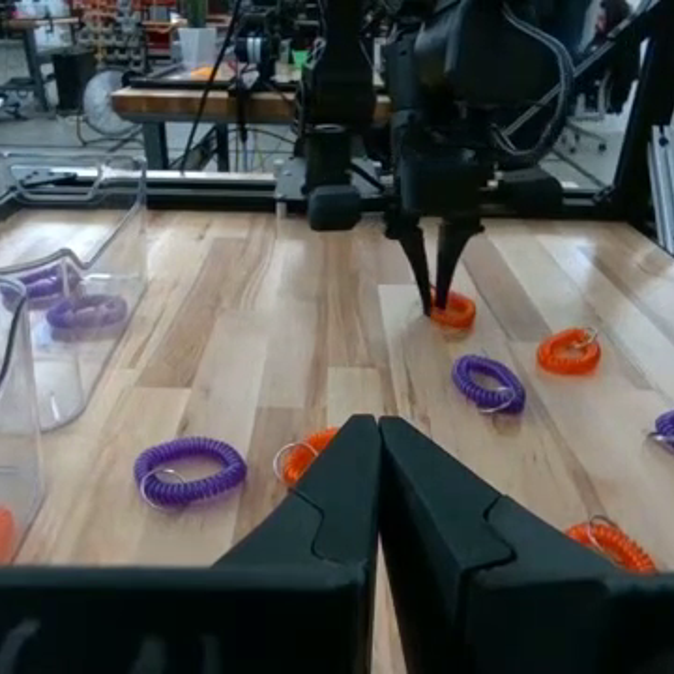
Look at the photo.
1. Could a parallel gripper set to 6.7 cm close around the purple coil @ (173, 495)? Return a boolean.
True
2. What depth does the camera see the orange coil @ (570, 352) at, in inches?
About 16.9 in.
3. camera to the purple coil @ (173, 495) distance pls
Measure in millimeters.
About 294 mm.
